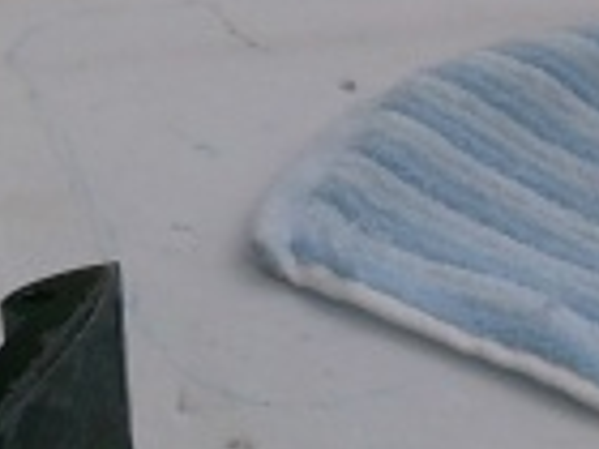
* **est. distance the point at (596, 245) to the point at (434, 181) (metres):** 0.046
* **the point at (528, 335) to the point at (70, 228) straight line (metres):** 0.108
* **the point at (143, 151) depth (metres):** 0.246
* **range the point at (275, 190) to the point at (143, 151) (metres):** 0.037
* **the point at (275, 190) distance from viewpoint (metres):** 0.239
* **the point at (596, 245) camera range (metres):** 0.238
